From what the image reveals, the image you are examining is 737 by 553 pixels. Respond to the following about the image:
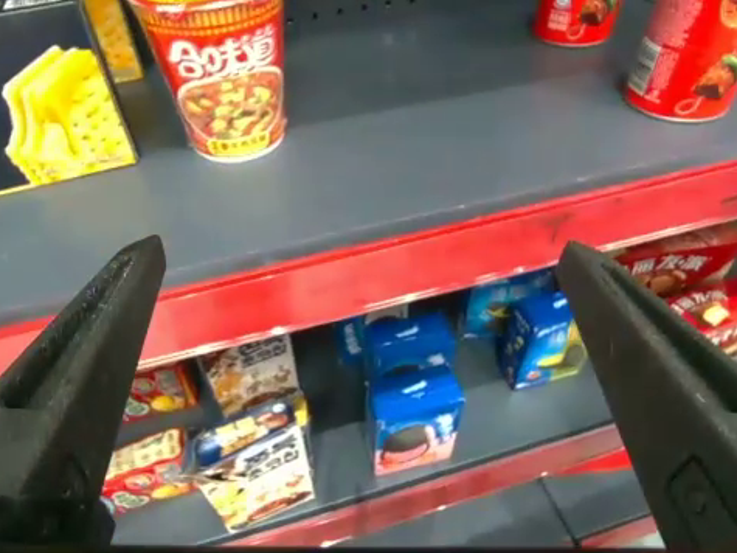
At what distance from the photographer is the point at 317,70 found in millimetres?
434

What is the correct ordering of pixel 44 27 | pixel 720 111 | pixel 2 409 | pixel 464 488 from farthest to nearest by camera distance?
pixel 464 488 > pixel 720 111 > pixel 44 27 > pixel 2 409

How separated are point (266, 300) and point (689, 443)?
22.6 cm

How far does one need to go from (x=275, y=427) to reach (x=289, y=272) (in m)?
0.25

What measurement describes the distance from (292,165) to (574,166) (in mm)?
183

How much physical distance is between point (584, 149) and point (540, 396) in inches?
16.27

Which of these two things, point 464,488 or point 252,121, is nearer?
point 252,121

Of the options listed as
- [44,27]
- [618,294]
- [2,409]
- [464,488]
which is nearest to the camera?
[2,409]

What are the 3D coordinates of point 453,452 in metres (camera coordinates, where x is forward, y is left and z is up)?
(0.623, -0.102, -0.213)

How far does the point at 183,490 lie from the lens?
0.57 meters

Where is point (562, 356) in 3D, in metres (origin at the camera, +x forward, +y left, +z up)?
(0.661, -0.242, -0.100)

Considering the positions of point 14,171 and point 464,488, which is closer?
point 14,171

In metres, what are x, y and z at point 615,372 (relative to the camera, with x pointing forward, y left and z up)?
(0.103, -0.048, -0.019)

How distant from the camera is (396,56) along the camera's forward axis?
451 mm

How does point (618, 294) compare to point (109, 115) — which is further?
point (109, 115)

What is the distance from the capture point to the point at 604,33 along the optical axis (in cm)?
46.2

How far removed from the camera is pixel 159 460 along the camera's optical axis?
0.52 meters

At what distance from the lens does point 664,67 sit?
14.29 inches

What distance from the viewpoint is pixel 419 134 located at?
36.5 centimetres

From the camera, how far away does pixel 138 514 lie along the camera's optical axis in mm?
567

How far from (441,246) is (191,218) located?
15.0 centimetres

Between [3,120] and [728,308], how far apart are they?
2.463 ft

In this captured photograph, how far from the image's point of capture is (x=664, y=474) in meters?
0.09
